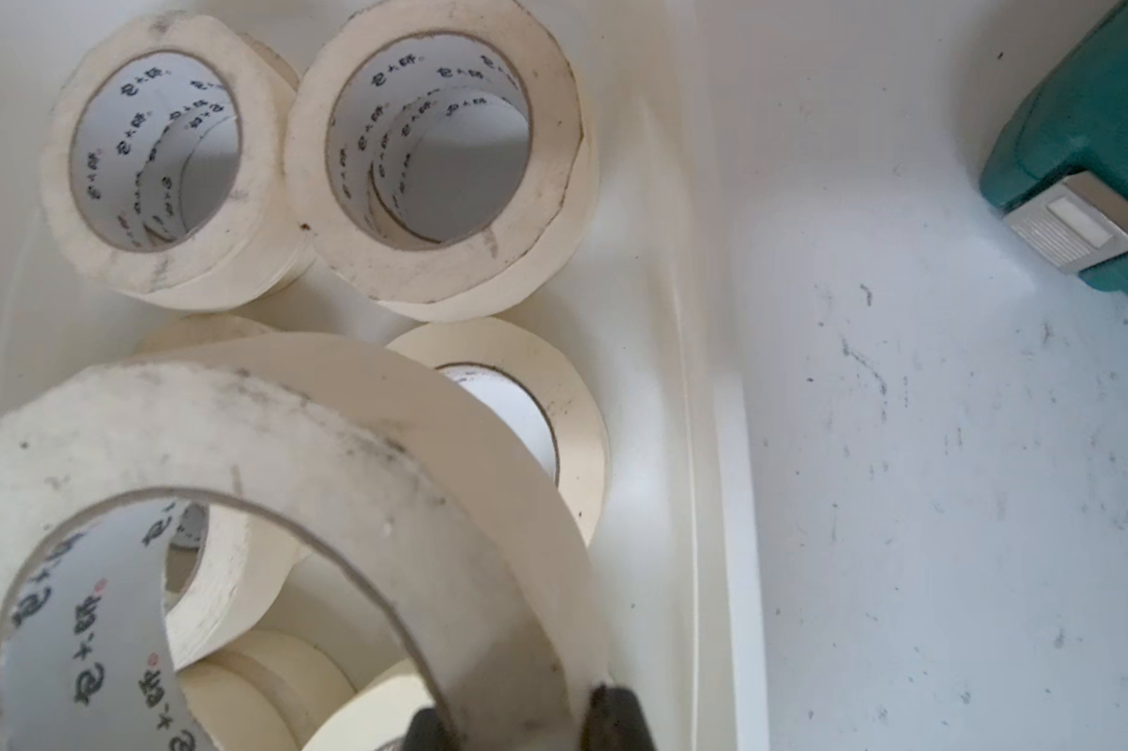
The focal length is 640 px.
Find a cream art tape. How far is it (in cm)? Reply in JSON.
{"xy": [443, 147], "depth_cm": 31.0}
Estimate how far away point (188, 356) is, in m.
0.083
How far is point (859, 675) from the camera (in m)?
0.256
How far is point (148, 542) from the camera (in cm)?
11.8
